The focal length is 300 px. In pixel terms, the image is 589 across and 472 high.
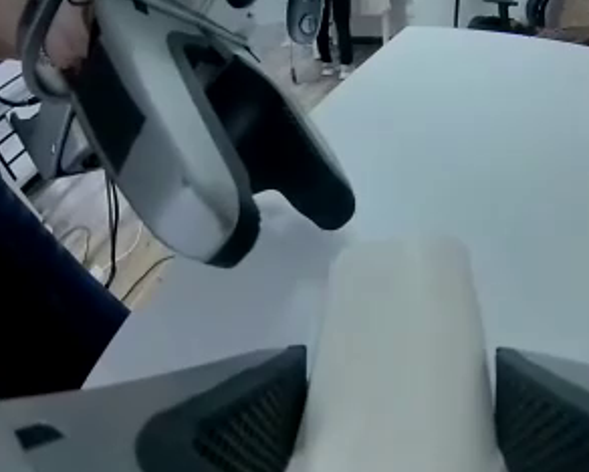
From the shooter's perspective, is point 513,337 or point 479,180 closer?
point 513,337

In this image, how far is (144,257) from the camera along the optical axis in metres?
1.385

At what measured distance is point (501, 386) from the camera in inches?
2.79

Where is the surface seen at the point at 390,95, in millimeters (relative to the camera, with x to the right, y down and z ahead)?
(91, -143, 278)

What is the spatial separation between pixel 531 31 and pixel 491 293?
2.361 metres

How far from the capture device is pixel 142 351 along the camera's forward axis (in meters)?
0.144

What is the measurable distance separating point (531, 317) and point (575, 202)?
0.093m

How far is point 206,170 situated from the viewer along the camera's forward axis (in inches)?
2.88

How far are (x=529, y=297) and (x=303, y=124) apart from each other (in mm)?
136

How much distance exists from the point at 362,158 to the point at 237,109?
0.329ft

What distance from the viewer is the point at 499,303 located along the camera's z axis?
4.47 inches

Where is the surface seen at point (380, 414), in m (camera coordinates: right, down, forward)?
(0.021, 0.051, 0.079)

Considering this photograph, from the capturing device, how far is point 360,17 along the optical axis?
7.580 ft

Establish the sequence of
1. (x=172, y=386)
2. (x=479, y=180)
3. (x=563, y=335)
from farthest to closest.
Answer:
(x=479, y=180) → (x=563, y=335) → (x=172, y=386)

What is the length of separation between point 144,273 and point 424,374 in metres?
1.409

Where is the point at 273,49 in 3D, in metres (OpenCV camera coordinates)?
(-0.370, -2.224, 3.407)

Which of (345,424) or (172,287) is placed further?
(172,287)

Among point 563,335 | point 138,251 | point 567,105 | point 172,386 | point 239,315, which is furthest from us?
point 138,251

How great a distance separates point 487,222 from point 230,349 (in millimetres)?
143

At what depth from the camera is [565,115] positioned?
0.192 meters

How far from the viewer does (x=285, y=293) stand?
0.147 meters

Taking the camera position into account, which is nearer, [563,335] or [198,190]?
[198,190]

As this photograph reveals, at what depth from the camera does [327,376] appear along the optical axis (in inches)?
3.82
